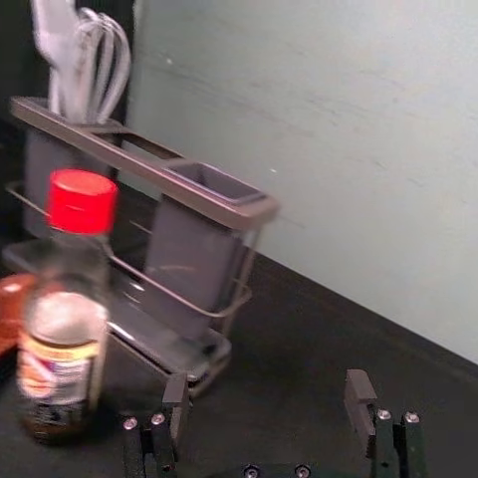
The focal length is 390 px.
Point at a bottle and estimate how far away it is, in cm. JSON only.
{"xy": [65, 334], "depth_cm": 20.3}
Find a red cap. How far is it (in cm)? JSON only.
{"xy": [83, 196], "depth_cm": 17.8}
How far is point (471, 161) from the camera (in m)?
0.67
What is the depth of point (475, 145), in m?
0.66
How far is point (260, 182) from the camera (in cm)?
85.9
